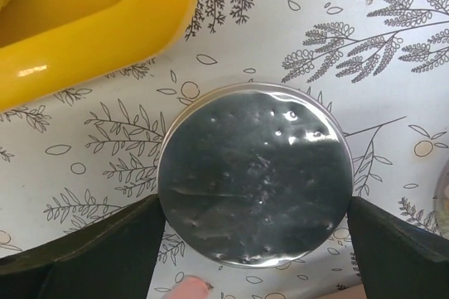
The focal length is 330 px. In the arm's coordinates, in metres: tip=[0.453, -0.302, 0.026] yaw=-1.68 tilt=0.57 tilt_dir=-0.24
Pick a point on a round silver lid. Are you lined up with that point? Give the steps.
Round silver lid: at (254, 167)
Where the gripper would land: (255, 203)
Offset right in the picture ~ -0.002 m
Offset up in the picture ~ 0.023 m
Picture right, in the arm's axes = (cos(yaw), sin(yaw)) = (cos(-1.68), sin(-1.68)) = (-0.109, -0.994)
Picture up, in the arm's axes = (-sin(yaw), cos(yaw)) = (0.994, -0.109)
Move = offset right * picture right + offset up * picture up = -0.002 * (-0.109, -0.994) + 0.023 * (0.994, -0.109) = (0.023, -0.001) m
New position = tip + move = (0.453, -0.302) + (0.023, -0.001) = (0.476, -0.303) m
Distance to move = sqrt(0.023**2 + (-0.001)**2) = 0.023 m
Lined up (within 0.02 m)? 0.023 >= 0.02, so no
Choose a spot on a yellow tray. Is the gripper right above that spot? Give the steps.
Yellow tray: at (74, 26)
Where the gripper would land: (255, 203)
Offset right in the picture ~ -0.043 m
Offset up in the picture ~ 0.070 m
Picture right, in the arm's axes = (cos(yaw), sin(yaw)) = (cos(-1.68), sin(-1.68)) = (-0.109, -0.994)
Picture up, in the arm's axes = (-sin(yaw), cos(yaw)) = (0.994, -0.109)
Move = offset right * picture right + offset up * picture up = -0.043 * (-0.109, -0.994) + 0.070 * (0.994, -0.109) = (0.074, 0.035) m
New position = tip + move = (0.453, -0.302) + (0.074, 0.035) = (0.527, -0.267) m
Distance to move = sqrt(0.074**2 + 0.035**2) = 0.082 m
Lined up (within 0.02 m)? 0.082 >= 0.02, so no
